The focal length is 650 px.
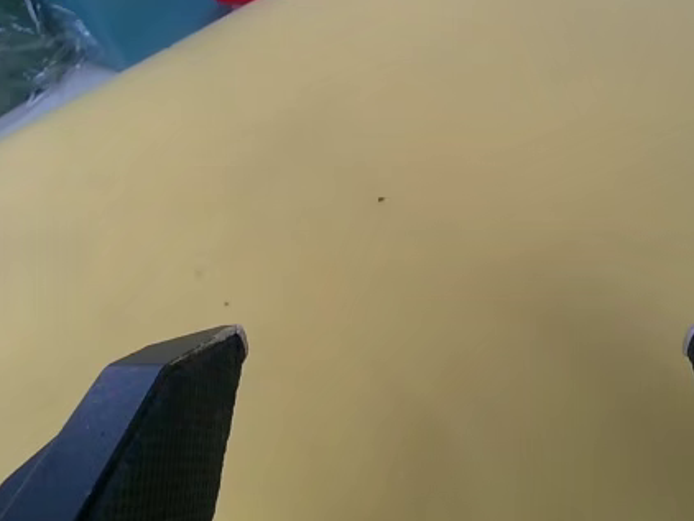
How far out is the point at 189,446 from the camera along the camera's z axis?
0.078m

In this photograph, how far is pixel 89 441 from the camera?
6.5 cm

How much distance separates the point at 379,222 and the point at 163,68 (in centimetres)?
20.2

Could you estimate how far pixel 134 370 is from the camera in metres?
0.074

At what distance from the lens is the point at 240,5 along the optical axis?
0.407m

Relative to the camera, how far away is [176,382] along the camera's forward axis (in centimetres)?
7.5

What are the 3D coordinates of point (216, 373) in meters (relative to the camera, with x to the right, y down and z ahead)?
(-0.018, 0.015, 0.090)

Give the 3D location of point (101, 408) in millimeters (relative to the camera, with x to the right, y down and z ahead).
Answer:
(-26, 15, 69)

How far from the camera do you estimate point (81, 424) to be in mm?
67

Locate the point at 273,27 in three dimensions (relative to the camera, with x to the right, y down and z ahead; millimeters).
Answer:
(-40, -128, 366)

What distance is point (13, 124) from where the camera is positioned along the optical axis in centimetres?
38.1

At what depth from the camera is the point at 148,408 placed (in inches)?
2.71

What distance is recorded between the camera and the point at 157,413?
7.0 centimetres
